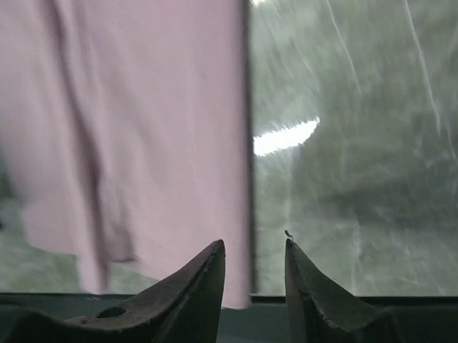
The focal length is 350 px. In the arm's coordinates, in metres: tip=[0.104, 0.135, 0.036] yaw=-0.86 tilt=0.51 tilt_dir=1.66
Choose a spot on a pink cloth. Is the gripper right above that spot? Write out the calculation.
Pink cloth: pixel (112, 96)
Where the gripper would land: (282, 212)
Offset right in the picture: about -0.096 m
Offset up in the picture: about 0.047 m
Picture right, in the arm's axes = (cos(yaw), sin(yaw)) = (cos(-0.86), sin(-0.86)) = (0.652, -0.758)
Picture up, in the arm's axes = (-sin(yaw), cos(yaw)) = (0.758, 0.652)
Move = offset right * picture right + offset up * picture up = -0.096 * (0.652, -0.758) + 0.047 * (0.758, 0.652) = (-0.027, 0.103) m
New position = tip + move = (0.104, 0.135) + (-0.027, 0.103) = (0.077, 0.238) m
Length of the move = sqrt((-0.027)^2 + 0.103^2) = 0.106 m
Lined up (within 0.02 m)? 0.106 >= 0.02, so no
